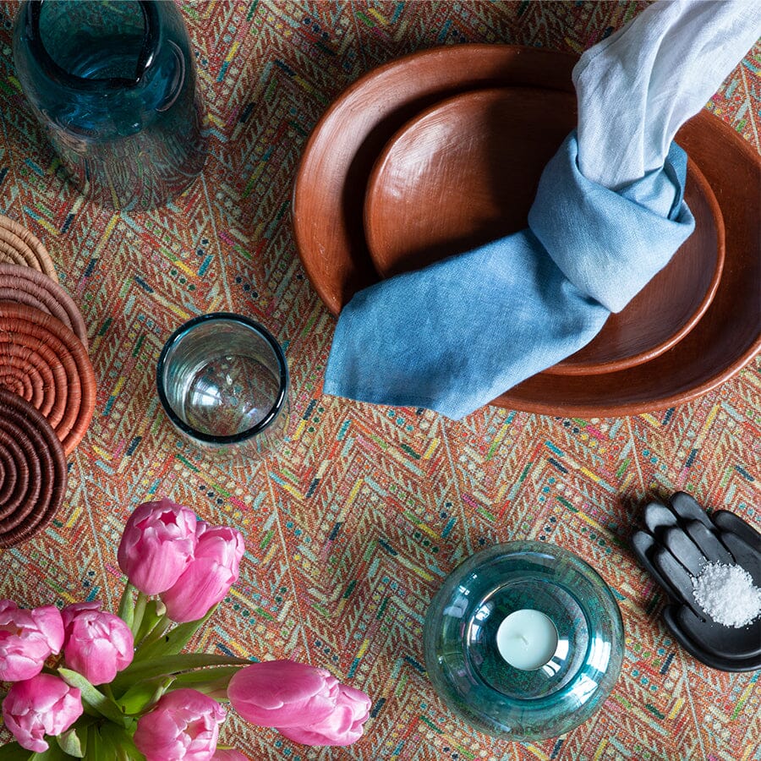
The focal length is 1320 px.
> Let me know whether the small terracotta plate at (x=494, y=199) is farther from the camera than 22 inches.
yes
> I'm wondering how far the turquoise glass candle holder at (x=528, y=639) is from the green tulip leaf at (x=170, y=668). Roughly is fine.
10 inches
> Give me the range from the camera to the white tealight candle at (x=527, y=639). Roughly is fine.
32 inches
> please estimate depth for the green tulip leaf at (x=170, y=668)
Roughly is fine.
25 inches
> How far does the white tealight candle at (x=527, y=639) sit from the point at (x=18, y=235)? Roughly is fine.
16 inches
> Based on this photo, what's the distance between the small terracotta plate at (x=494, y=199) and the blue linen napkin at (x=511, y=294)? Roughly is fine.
3 inches
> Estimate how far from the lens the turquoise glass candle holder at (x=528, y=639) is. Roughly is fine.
32 inches
